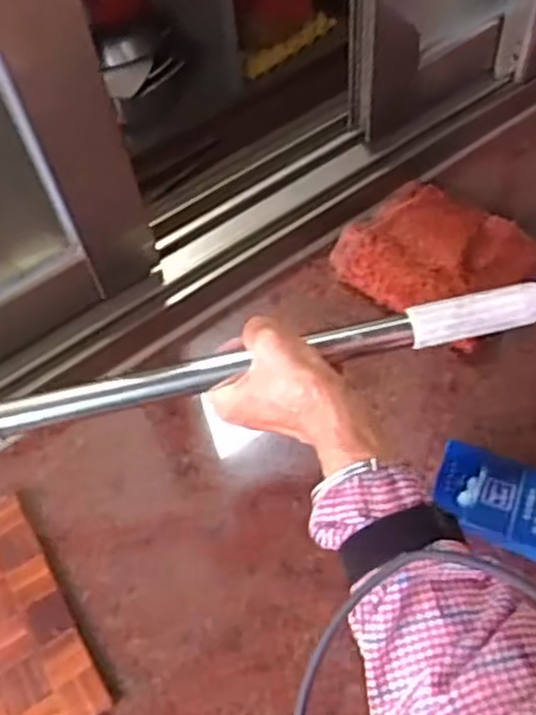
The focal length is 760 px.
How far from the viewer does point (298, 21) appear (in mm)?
1834

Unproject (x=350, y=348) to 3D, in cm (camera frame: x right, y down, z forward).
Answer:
(5.1, -0.6, 46.7)

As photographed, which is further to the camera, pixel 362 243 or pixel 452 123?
pixel 452 123

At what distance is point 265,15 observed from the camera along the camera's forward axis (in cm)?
178.9

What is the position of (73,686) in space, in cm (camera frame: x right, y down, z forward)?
(-12.3, 20.7, 49.2)

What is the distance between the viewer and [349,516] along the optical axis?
0.389 meters

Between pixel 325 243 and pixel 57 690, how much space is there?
406 millimetres

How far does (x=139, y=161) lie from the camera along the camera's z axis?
1785 mm

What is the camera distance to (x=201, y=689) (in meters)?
0.490

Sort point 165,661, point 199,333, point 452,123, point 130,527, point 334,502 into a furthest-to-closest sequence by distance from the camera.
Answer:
point 452,123, point 199,333, point 130,527, point 165,661, point 334,502

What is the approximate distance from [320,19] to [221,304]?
1.467 m

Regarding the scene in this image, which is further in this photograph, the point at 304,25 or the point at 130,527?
the point at 304,25

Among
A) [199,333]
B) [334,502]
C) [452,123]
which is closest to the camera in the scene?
[334,502]

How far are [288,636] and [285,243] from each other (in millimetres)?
317

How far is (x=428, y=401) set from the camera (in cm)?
58.1

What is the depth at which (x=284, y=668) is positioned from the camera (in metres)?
0.493

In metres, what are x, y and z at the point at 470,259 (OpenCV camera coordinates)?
(0.169, -0.082, 0.627)

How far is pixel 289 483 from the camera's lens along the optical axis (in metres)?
0.559

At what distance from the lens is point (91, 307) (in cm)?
61.7

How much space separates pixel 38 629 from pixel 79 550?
5.8 centimetres

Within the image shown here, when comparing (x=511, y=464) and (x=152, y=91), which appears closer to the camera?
(x=511, y=464)

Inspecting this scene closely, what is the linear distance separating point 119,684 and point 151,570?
0.241 feet

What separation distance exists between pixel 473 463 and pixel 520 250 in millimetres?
194
